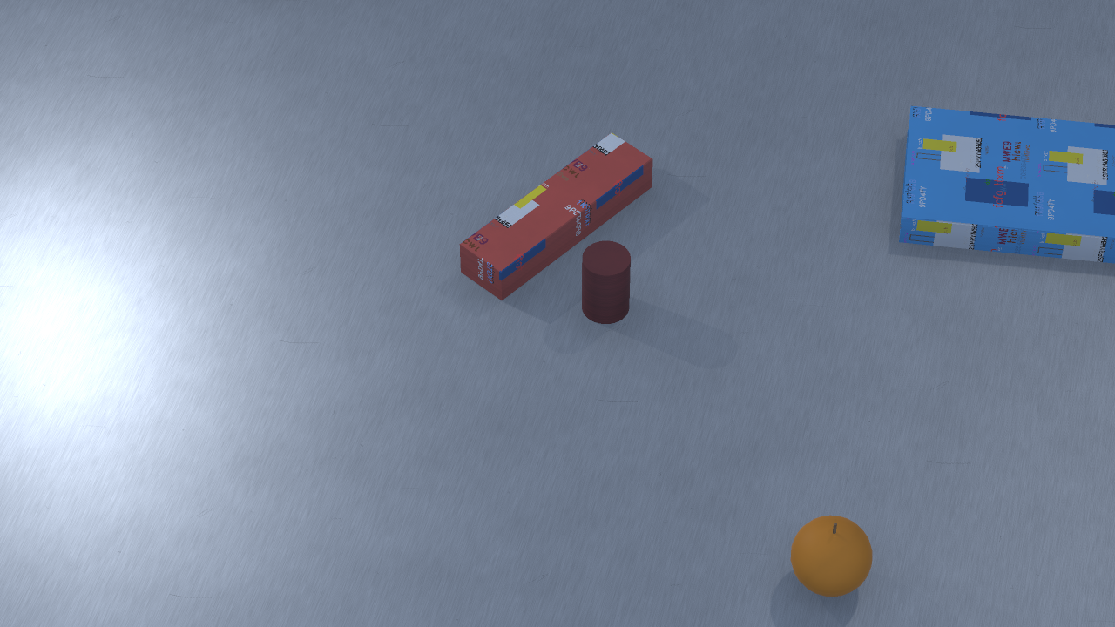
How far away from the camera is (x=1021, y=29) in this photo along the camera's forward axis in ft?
8.103

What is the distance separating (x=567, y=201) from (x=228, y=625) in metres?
0.484

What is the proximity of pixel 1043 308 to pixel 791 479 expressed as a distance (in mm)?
283

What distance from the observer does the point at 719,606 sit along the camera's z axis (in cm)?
202.5

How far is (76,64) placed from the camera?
2437 millimetres

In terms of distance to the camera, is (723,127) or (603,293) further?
(723,127)

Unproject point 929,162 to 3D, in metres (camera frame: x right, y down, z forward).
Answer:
(0.316, -0.128, 2.309)

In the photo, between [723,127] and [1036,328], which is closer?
[1036,328]

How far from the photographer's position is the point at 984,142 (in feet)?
7.630

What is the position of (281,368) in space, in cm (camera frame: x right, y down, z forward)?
(-22.2, 4.5, 218.7)

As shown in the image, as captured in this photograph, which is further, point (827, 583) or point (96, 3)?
point (96, 3)

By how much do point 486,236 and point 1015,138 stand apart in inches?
18.41

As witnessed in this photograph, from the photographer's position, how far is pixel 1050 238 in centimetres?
225.6

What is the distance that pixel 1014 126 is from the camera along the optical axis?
7.673 feet

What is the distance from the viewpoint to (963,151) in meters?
2.317

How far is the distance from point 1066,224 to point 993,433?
220 mm

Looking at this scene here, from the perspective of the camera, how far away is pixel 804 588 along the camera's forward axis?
6.682 ft
